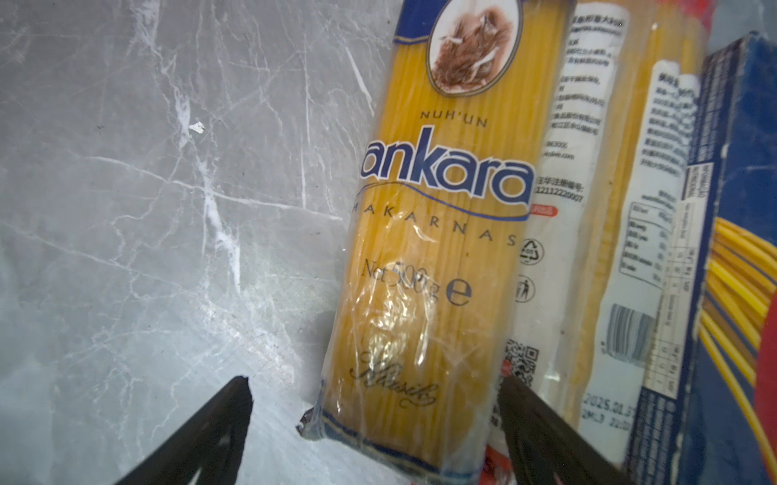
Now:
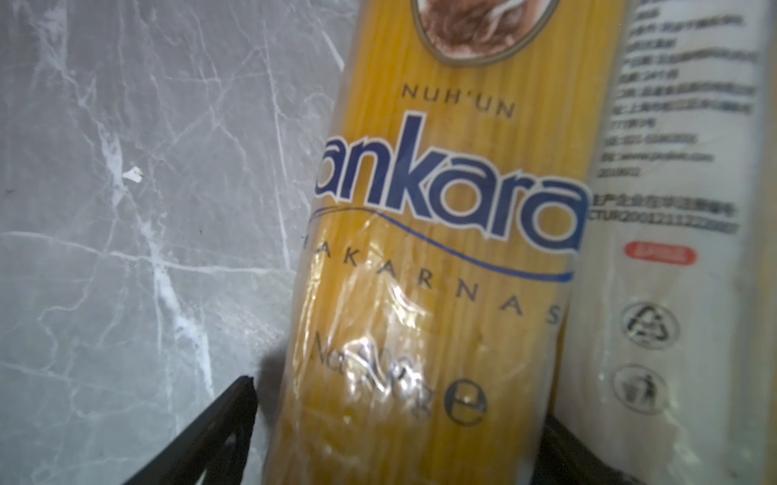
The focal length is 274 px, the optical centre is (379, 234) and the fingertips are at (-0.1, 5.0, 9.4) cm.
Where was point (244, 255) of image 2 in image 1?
[273, 194]
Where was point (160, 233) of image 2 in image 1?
[212, 171]
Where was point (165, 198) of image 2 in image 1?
[219, 147]
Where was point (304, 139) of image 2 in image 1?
[325, 119]
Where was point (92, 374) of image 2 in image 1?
[149, 267]
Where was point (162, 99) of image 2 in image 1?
[224, 77]
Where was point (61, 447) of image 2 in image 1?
[118, 318]
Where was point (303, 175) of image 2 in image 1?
[321, 143]
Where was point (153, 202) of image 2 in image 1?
[210, 149]
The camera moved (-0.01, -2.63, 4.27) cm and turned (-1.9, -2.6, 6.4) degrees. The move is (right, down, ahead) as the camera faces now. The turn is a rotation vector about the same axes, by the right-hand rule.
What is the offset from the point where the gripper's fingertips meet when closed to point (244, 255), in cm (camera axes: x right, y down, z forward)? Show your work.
Same point in image 1: (273, 194)
Lens distortion: small
Corrected for the turn = (273, 194) rotated by (1.9, 2.6, -6.4) degrees = (282, 197)
Parallax in y = 197 - 255 = -58 px
Pixels from centre = 197 - 234 = -37 px
Depth = (focal length × move down - pixels from centre × move ahead) / parallax = (274 × (-2.63) - (-37) × 4.27) / (-58) = (-720.62 - (-157.99)) / (-58) = -562.63 / (-58) = 9.7 cm
Right of the camera = (x - centre x) × depth / focal length = (244 - 379) × 9.7 / 274 = -4.8 cm
Down from the camera = (y - centre y) × depth / focal length = (255 - 234) × 9.7 / 274 = 0.7 cm
Offset = (right, down, depth) - fingertips = (-4.8, 0.7, 9.7) - (-0.1, 5.0, 9.4) = (-4.7, -4.3, 0.3) cm
Between the fingers? no
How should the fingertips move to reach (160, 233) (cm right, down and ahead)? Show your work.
Same point in image 1: (212, 171)
Lens distortion: small
Corrected for the turn = (212, 171) rotated by (1.9, 2.6, -6.4) degrees = (221, 181)
Parallax in x = 221 - 160 = 61 px
Pixels from centre = 221 - 379 = -158 px
Depth = (focal length × move right - pixels from centre × move ahead) / parallax = (274 × (-0.01) - (-158) × 4.27) / 61 = (-2.74 - (-674.66)) / 61 = 671.92 / 61 = 11.0 cm
Right of the camera = (x - centre x) × depth / focal length = (160 - 379) × 11.0 / 274 = -8.8 cm
Down from the camera = (y - centre y) × depth / focal length = (233 - 234) × 11.0 / 274 = 0.0 cm
Offset = (right, down, depth) - fingertips = (-8.8, 0.0, 11.0) - (-0.1, 5.0, 9.4) = (-8.7, -5.0, 1.6) cm
Between the fingers? no
